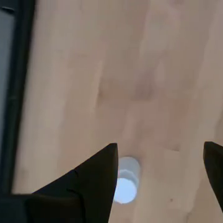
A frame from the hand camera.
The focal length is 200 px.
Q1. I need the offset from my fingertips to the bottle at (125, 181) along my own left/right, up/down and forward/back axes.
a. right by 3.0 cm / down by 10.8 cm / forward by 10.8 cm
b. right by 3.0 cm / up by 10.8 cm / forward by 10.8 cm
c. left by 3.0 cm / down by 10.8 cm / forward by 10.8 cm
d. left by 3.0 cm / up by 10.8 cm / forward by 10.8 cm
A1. c

